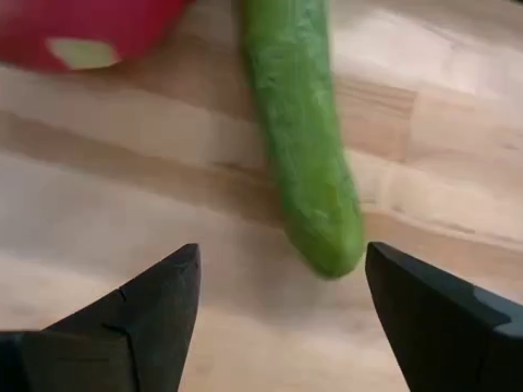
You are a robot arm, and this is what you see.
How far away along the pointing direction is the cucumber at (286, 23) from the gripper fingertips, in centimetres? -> 5.9
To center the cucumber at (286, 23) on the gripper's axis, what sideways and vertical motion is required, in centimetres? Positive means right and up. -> [0.2, 7.1]
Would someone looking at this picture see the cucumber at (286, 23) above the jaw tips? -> yes
